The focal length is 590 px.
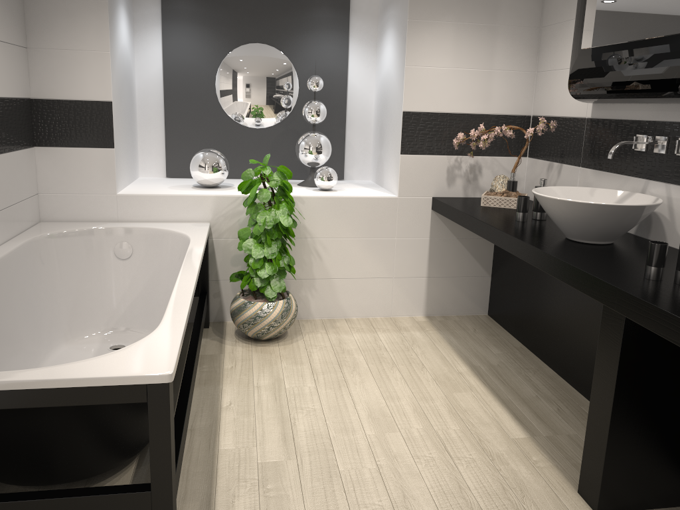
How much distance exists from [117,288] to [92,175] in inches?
27.6

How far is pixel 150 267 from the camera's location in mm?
3546

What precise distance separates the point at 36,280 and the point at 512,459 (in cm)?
255

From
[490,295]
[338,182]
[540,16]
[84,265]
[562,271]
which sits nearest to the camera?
[562,271]

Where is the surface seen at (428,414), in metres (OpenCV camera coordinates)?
(0.42, 0.85, 2.81)

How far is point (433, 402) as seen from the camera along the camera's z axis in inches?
115

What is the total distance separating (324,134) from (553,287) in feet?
6.93

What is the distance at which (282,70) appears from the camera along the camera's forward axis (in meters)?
4.38

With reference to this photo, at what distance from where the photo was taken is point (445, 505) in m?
2.17

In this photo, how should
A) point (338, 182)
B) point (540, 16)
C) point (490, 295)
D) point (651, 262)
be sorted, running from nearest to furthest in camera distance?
point (651, 262), point (540, 16), point (490, 295), point (338, 182)

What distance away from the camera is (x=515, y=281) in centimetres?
379

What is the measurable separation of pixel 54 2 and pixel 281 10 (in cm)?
157

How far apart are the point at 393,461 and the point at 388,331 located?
1459mm

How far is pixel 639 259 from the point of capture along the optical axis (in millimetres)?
2414

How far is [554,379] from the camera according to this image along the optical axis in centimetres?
322

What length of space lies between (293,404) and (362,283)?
1303 millimetres

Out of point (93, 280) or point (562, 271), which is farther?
point (93, 280)

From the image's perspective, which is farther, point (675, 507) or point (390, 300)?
point (390, 300)

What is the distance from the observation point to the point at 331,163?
4620 mm

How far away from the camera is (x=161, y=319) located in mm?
3533

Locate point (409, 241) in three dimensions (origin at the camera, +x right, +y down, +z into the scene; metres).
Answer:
(0.47, 0.04, 4.00)

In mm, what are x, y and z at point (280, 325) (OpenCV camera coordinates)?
(-354, 533, 3510)
